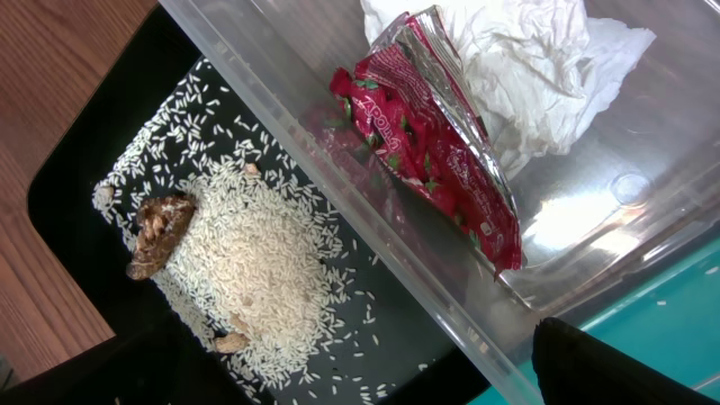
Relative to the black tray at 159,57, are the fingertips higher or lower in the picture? Lower
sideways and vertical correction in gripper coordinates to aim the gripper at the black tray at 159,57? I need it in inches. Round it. Left: 5 in / up: 2 in
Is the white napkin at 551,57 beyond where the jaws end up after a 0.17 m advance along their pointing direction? No
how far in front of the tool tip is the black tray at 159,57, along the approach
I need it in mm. 173 mm
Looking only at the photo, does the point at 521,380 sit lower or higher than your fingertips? Lower
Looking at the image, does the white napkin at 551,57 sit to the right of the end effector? Yes
